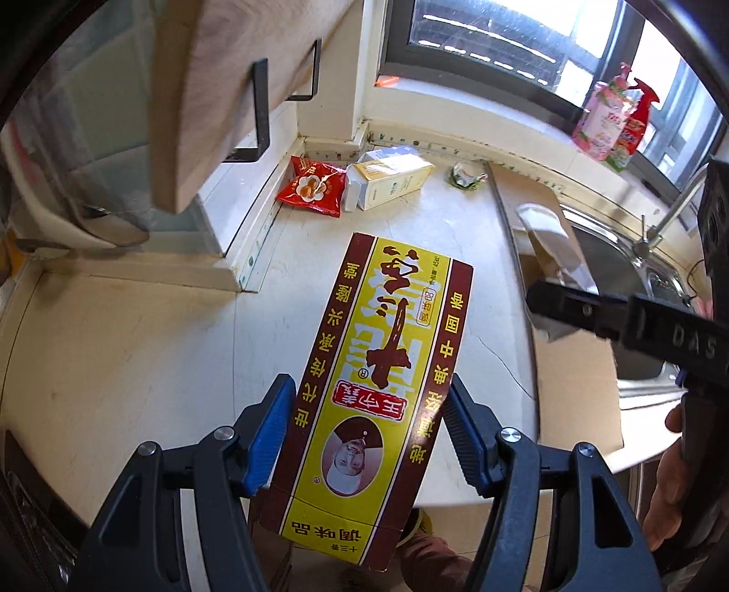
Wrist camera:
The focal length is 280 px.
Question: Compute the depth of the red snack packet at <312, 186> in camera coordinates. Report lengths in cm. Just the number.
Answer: 33.4

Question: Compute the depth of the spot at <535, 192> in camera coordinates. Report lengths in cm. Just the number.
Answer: 43.6

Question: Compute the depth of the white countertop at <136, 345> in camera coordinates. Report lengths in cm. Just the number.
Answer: 24.0

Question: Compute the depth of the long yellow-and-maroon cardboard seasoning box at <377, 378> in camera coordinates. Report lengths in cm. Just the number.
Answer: 10.6

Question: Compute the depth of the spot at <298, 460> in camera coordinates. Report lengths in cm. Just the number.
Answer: 9.5

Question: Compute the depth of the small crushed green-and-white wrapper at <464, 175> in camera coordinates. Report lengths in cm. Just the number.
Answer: 40.7

